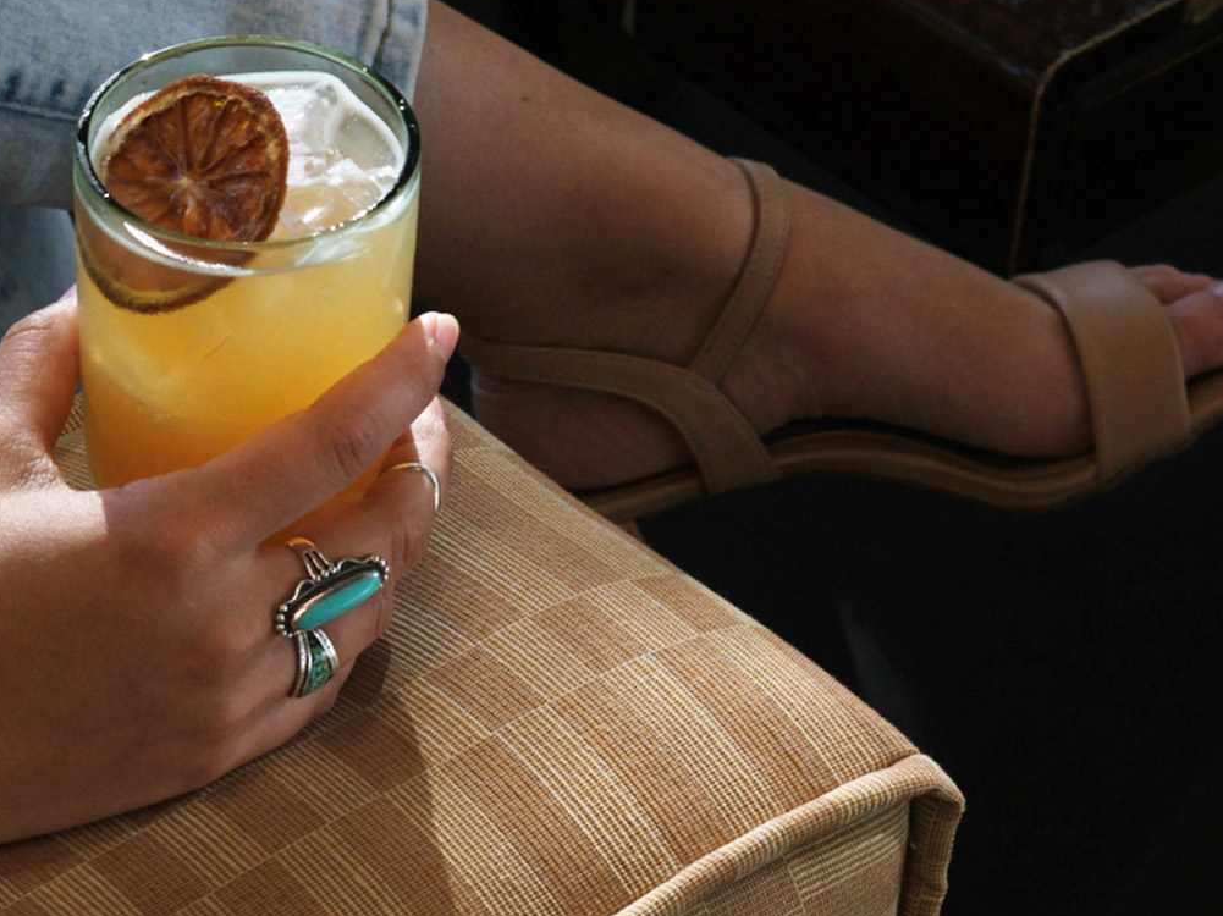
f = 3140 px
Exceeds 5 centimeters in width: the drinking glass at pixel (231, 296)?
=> yes
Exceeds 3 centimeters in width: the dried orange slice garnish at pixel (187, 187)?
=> yes
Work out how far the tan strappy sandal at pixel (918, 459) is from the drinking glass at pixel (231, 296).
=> 43.8 centimeters
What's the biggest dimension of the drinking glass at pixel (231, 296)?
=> 10.3 centimeters
